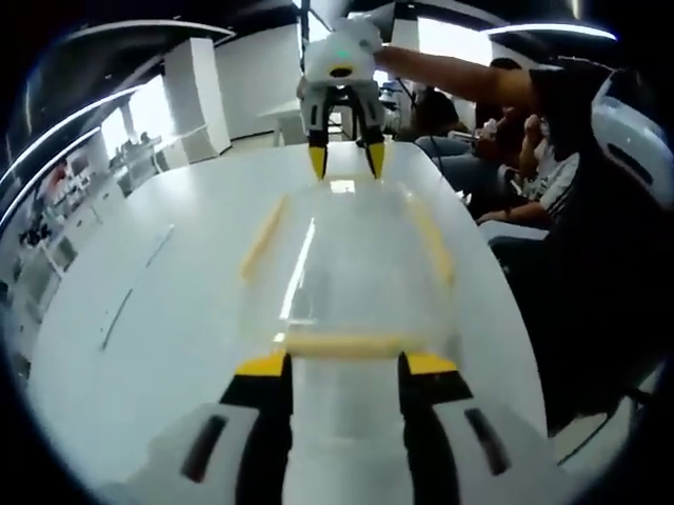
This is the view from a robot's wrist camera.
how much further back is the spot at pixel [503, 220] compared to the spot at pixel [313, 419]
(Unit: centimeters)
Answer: Roughly 54.9cm.
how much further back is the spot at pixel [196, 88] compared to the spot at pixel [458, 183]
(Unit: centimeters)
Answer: Roughly 148.3cm.
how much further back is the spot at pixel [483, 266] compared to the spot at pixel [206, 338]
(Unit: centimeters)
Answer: Roughly 5.1cm.
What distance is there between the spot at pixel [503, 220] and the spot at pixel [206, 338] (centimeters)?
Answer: Around 95.4cm.
